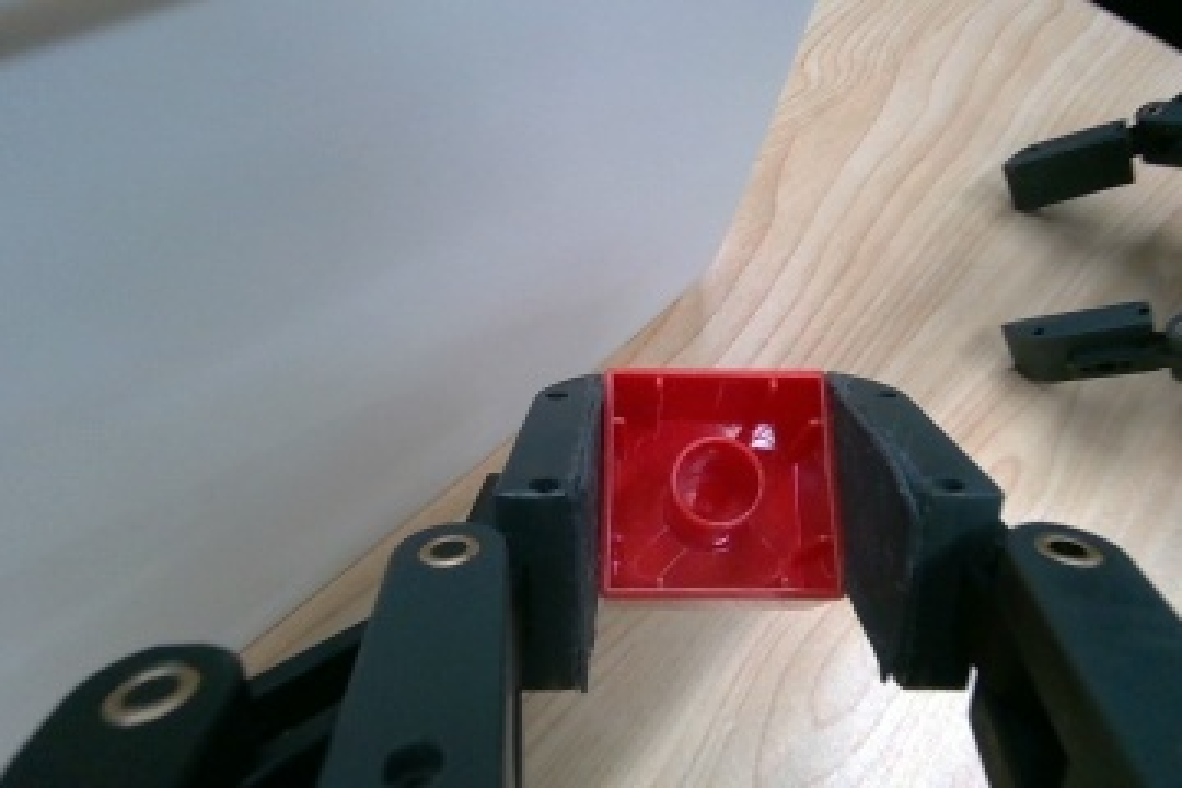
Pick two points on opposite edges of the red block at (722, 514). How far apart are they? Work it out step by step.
Real span: about 3.4 cm
Edges: (722, 372), (722, 595)
Span in the image = 595 - 372 = 223 px
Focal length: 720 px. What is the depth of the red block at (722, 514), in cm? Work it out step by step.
Depth = focal length * real span / span in the image = 720 * 3.4 / 223 = 11.0 cm
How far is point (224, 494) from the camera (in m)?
0.105
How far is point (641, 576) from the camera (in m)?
0.100
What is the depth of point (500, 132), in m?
0.094
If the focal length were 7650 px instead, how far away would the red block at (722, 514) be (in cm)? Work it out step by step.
Depth = focal length * real span / span in the image = 7650 * 3.4 / 223 = 116.6 cm
